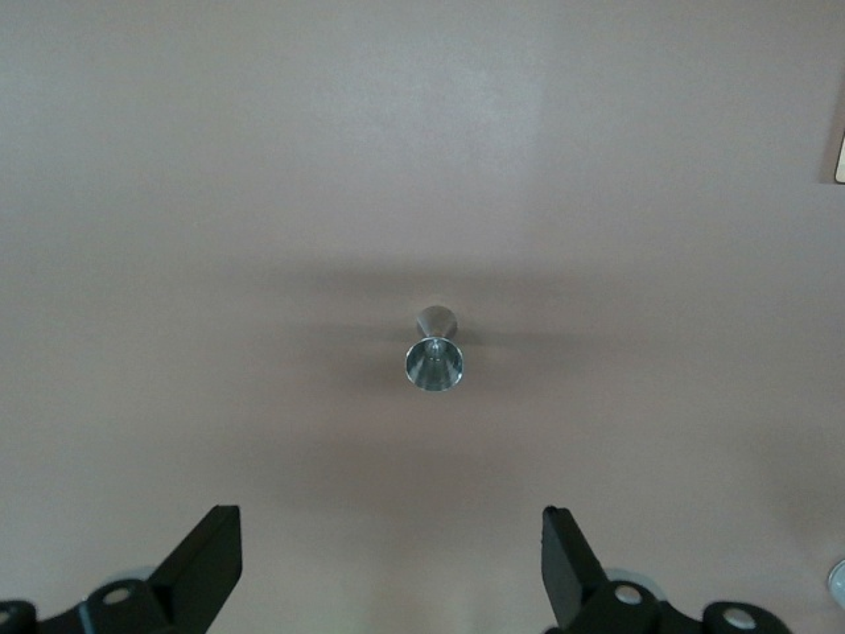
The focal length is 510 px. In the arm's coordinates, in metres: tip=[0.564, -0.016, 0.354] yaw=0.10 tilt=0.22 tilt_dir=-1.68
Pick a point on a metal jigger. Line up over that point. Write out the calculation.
Metal jigger: pixel (432, 359)
Going straight down, the gripper lands at: (432, 276)
Gap right in the picture ≈ 0.002 m
Gap up in the picture ≈ -0.045 m
Picture right, in the arm's axes = (cos(yaw), sin(yaw)) = (cos(0.10), sin(0.10)) = (0.995, 0.100)
Picture up, in the arm's axes = (-sin(yaw), cos(yaw)) = (-0.100, 0.995)
Move = gap right * picture right + gap up * picture up = 0.002 * (0.995, 0.100) + (-0.045) * (-0.100, 0.995) = (0.006, -0.045) m
Goal = tip + move = (0.564, -0.016) + (0.006, -0.045) = (0.570, -0.061) m
Distance to move = sqrt(0.006^2 + (-0.045)^2) = 0.045 m
Lined up before the move (within 0.02 m)? 0.045 >= 0.02, so no
